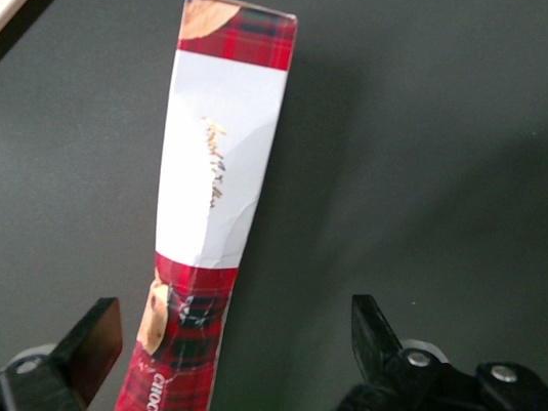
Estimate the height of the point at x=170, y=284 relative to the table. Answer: Its height is 2.4 inches.
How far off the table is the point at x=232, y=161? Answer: It's 2.6 inches up.
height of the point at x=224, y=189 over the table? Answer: Its height is 2.6 inches.
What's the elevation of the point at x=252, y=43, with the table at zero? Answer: Its height is 2.6 inches.
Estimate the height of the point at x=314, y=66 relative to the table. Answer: It's 0.0 inches up.
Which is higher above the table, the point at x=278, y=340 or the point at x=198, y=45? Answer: It's the point at x=198, y=45.
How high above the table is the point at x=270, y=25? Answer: It's 2.6 inches up.
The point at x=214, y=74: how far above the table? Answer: Its height is 2.6 inches.
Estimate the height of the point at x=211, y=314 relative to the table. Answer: It's 2.3 inches up.
